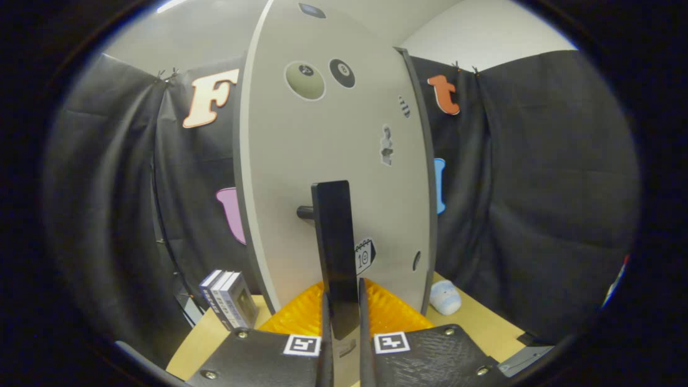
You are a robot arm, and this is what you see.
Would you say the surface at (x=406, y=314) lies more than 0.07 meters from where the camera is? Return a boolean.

True

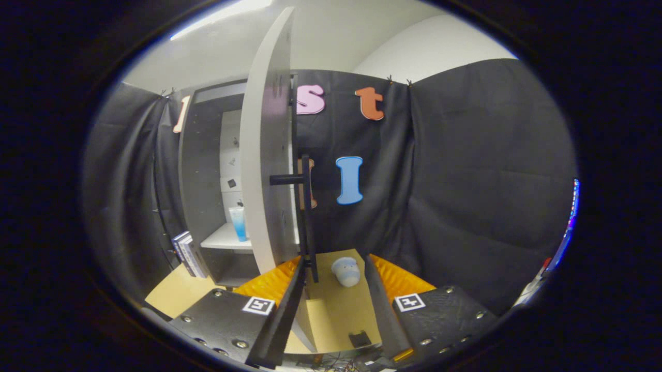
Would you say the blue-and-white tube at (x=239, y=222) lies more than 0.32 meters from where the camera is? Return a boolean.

True

